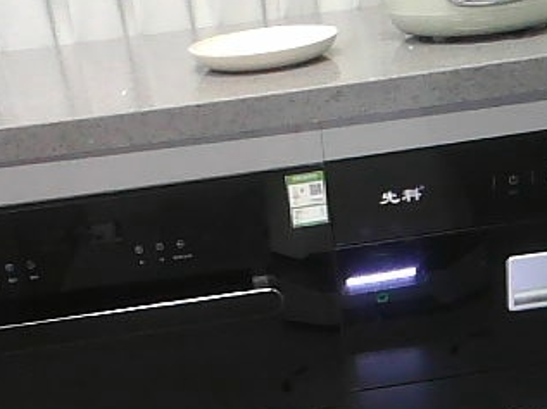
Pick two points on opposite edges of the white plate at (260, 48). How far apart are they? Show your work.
True size ≈ 17.0 cm
Opposite edges: (196, 58), (333, 38)
Size in pixels = √((333 - 196)² + (58 - 38)²) = 138 px
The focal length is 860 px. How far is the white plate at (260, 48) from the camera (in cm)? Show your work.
Depth = focal length × true size / size in pixels = 860 × 17.0 / 138 = 105.9 cm
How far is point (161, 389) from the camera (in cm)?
108.0
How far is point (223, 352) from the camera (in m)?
1.07
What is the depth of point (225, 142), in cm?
96.7
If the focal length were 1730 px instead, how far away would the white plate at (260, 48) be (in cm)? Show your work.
Depth = focal length × true size / size in pixels = 1730 × 17.0 / 138 = 213.1 cm
